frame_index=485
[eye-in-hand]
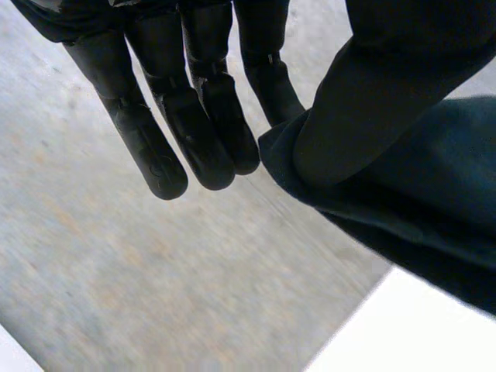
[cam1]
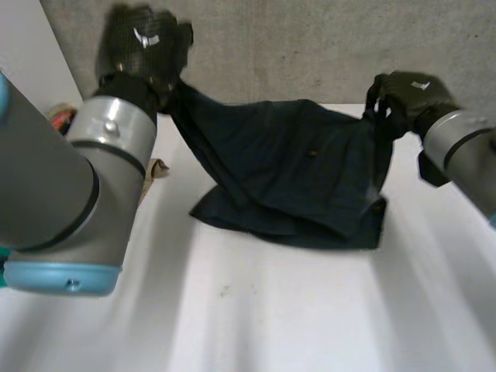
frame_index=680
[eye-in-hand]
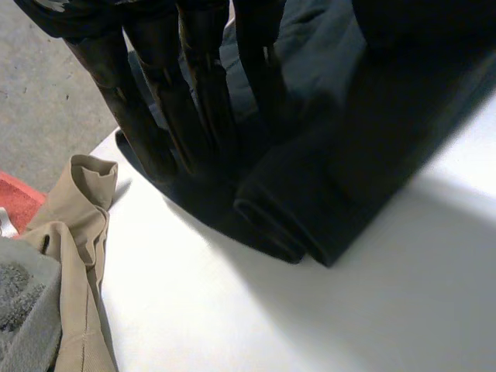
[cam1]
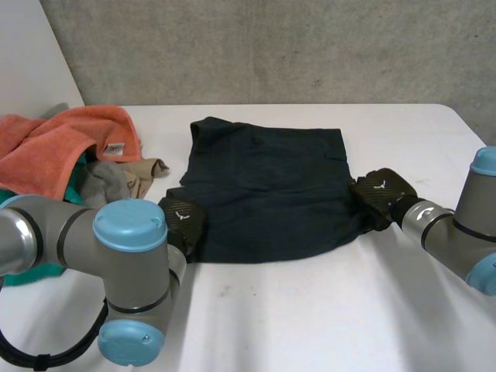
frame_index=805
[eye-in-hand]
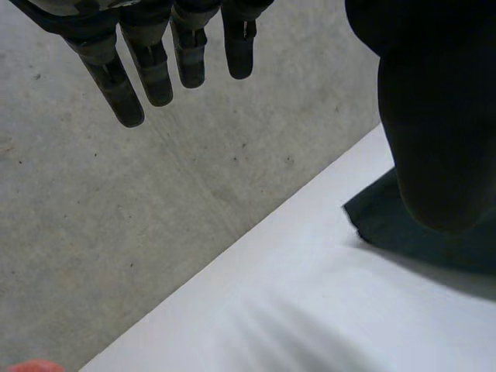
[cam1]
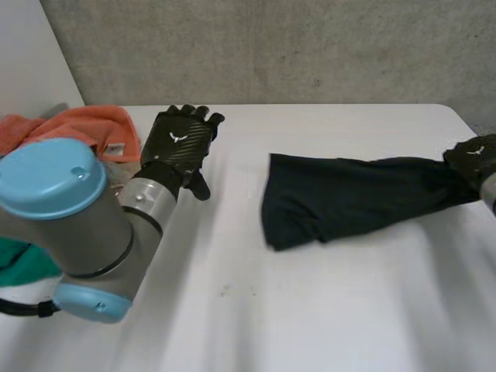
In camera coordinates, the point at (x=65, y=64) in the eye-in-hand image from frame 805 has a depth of 57.2 cm.
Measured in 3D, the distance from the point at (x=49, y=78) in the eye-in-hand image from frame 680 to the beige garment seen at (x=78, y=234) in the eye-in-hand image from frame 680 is 43.7 cm.
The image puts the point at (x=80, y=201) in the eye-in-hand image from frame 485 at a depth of 64.8 cm.
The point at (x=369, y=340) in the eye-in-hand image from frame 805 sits 25.7 cm from the camera.
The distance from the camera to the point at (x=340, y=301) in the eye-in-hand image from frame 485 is 67.3 cm.
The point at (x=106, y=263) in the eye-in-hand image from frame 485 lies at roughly 63.7 cm from the camera.
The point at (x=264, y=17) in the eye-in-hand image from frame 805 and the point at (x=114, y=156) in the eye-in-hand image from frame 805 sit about 47.3 cm from each other.
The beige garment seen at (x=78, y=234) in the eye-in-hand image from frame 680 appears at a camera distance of 26.3 cm.
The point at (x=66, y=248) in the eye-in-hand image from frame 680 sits 21.7 cm from the camera.
